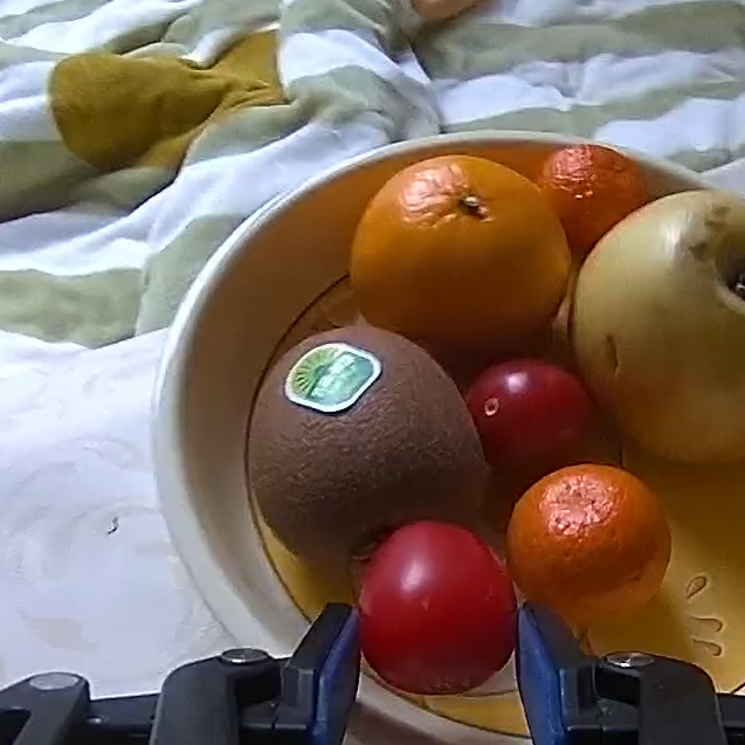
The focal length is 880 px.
- the small red tomato at (435, 590) breadth: 2.6 cm
- deeper object, the brown kiwi vs the small red tomato at (435, 590): the brown kiwi
